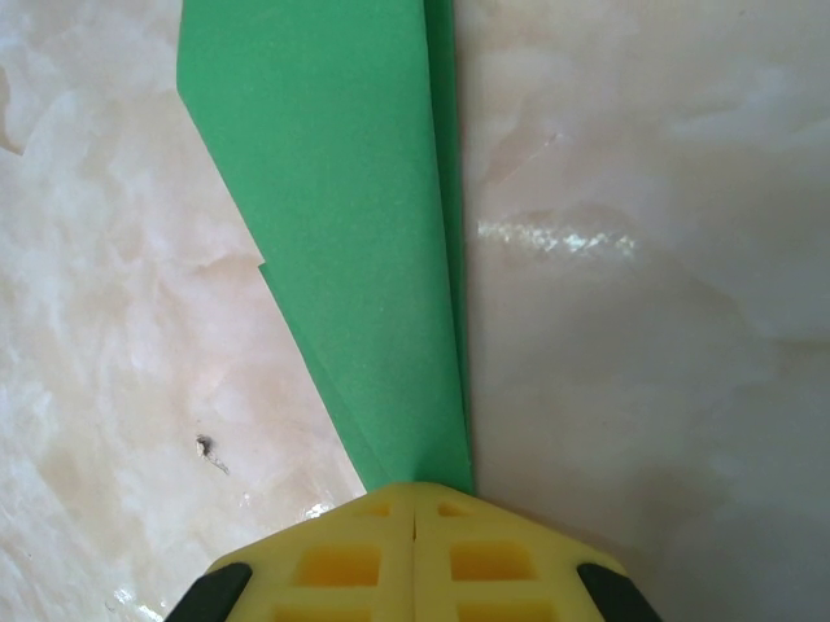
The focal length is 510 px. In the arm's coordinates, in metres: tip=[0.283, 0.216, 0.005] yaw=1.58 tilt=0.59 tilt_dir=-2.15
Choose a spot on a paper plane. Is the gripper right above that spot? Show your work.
Paper plane: pixel (363, 233)
Spot straight below the gripper: (421, 506)
Gap right in the picture ≈ -0.008 m
Gap up in the picture ≈ 0.050 m
Picture right, in the arm's axes = (cos(yaw), sin(yaw)) = (cos(1.58), sin(1.58)) = (-0.009, 1.000)
Picture up, in the arm's axes = (-sin(yaw), cos(yaw)) = (-1.000, -0.009)
Move = gap right · picture right + gap up · picture up = -0.008 · (-0.009, 1.000) + 0.050 · (-1.000, -0.009) = (-0.050, -0.008) m
Goal = tip + move = (0.283, 0.216) + (-0.050, -0.008) = (0.233, 0.208) m
Length of the move = √((-0.050)² + (-0.008)²) = 0.051 m
Lined up (within 0.02 m)? 0.051 ≥ 0.02, so no
